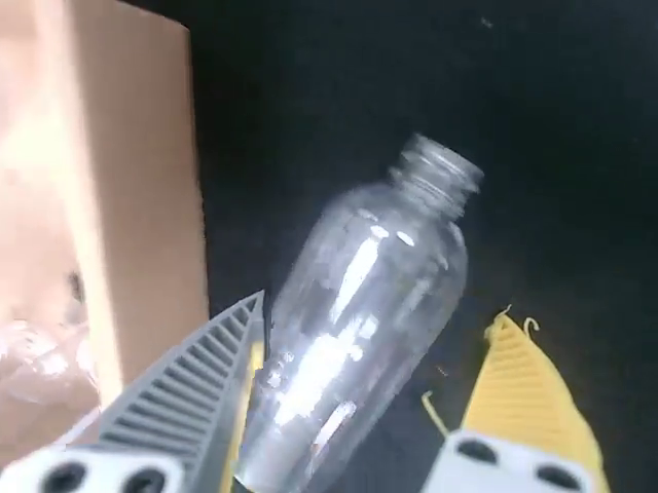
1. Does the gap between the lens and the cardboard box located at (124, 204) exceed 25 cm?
No.
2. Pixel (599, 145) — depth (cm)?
13.5
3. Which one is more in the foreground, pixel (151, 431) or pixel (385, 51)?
pixel (151, 431)
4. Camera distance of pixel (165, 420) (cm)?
8.7
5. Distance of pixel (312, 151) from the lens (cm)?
15.9
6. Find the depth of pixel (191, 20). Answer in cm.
16.1
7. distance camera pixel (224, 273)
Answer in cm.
18.0
